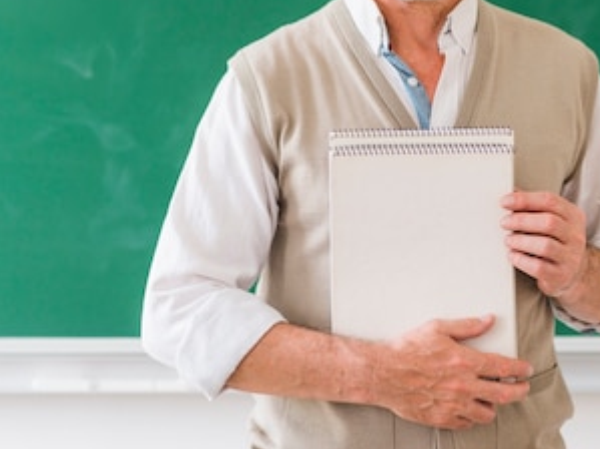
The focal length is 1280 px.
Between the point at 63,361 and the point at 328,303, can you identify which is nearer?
the point at 328,303

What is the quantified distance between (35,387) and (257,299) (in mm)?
960

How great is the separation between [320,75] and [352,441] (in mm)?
415

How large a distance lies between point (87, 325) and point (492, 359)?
1076 mm

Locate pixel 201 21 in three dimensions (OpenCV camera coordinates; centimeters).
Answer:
(-17, -35, 219)

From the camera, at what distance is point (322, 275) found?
1445mm

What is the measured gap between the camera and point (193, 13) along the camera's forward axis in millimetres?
2193

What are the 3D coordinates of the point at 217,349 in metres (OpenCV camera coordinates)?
(-0.09, 0.13, 1.38)

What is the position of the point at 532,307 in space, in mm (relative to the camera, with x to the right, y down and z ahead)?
(270, 97, 1472)

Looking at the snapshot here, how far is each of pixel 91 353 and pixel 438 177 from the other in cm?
107

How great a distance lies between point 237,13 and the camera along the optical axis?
2.19 meters

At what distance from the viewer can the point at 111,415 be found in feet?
7.64

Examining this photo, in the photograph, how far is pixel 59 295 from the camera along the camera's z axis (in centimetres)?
226

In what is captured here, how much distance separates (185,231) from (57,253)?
2.74 ft

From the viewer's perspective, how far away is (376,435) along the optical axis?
56.1 inches

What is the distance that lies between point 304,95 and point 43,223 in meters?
0.91

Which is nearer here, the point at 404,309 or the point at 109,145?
the point at 404,309

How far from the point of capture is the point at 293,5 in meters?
2.18

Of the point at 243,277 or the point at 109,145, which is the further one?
the point at 109,145

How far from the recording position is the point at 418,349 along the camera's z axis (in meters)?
1.35

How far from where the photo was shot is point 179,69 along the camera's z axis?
221 centimetres
